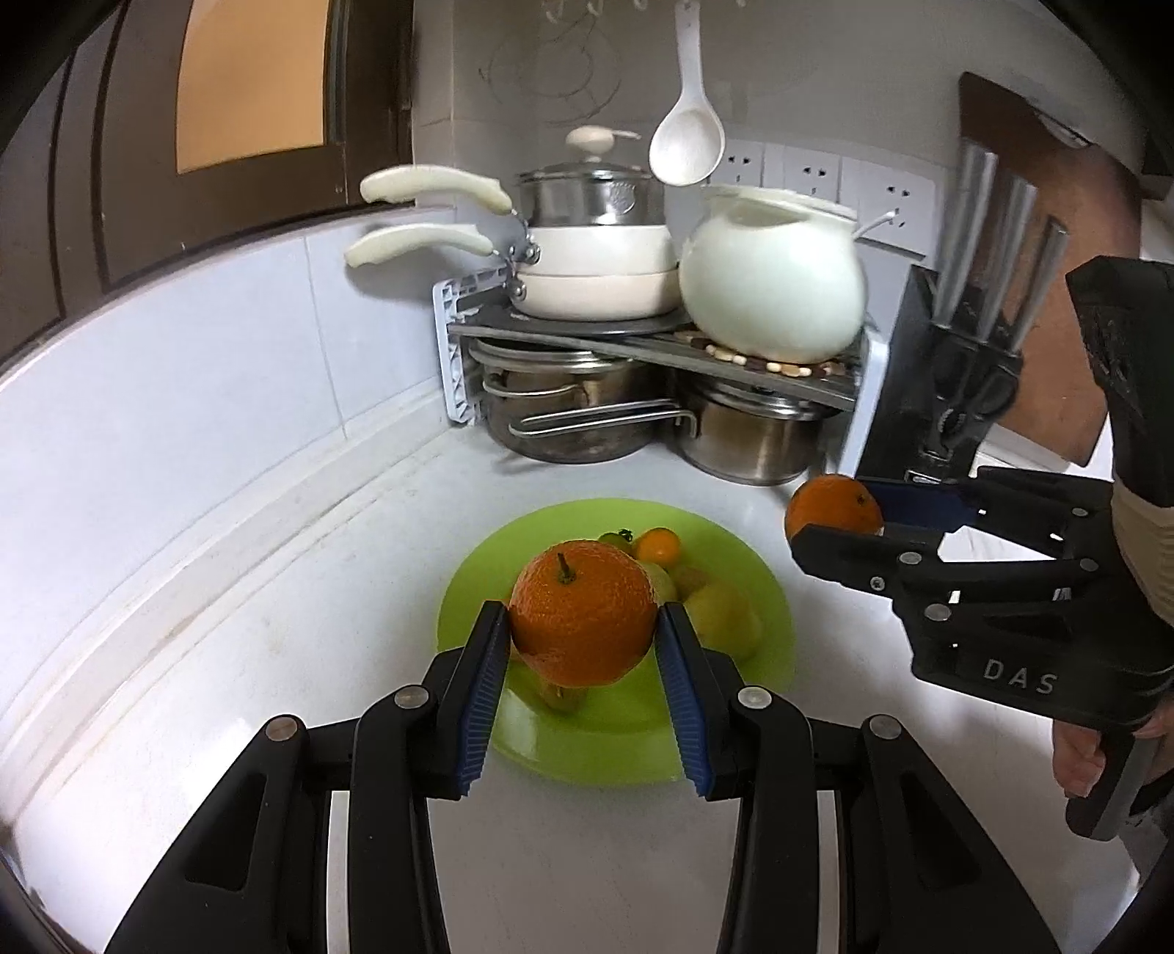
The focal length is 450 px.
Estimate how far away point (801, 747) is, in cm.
6.2
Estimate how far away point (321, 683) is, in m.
0.23
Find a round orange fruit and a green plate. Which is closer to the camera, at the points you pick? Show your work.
Round orange fruit: pixel (585, 601), depth ≈ 10.6 cm
Green plate: pixel (617, 740), depth ≈ 20.5 cm
Comparison: 10.6 < 20.5
Answer: round orange fruit
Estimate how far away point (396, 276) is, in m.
0.37
